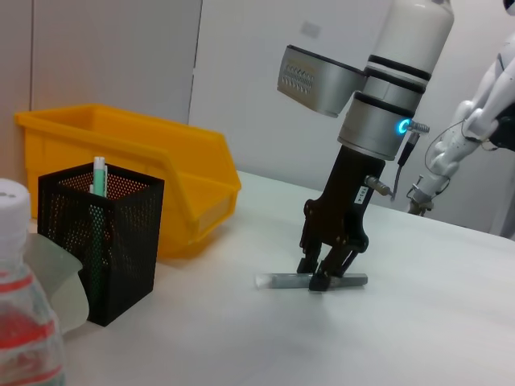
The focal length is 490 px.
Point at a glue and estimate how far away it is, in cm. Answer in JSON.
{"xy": [278, 281], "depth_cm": 49.5}
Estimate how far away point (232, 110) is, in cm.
90.5
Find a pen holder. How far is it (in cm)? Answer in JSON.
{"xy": [113, 240], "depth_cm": 37.1}
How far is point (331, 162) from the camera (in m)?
0.885
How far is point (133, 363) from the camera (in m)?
0.360
